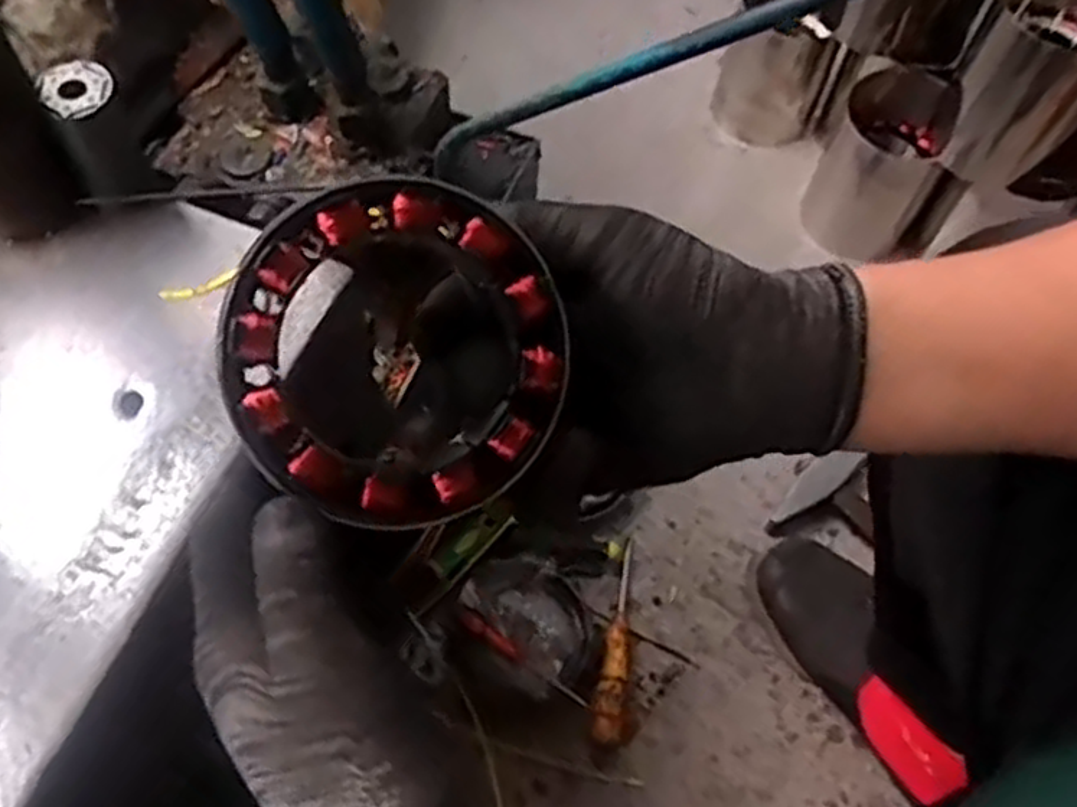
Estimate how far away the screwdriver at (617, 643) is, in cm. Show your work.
Edge pixels: (624, 539), (613, 749)
Real size across the view ~ 18.7 cm
Apparent size = sqrt((624 - 613)**2 + (749 - 539)**2) = 210 px
Focal length ~ 970 px
Distance = focal length * real size / apparent size = 970 * 18.7 / 210 = 86.4 cm
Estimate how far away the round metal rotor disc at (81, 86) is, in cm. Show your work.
Edge pixels: (36, 87), (117, 87)
Real size across the view ~ 4.0 cm
Apparent size = 117 - 36 = 81 px
Distance = focal length * real size / apparent size = 970 * 4.0 / 81 = 47.9 cm
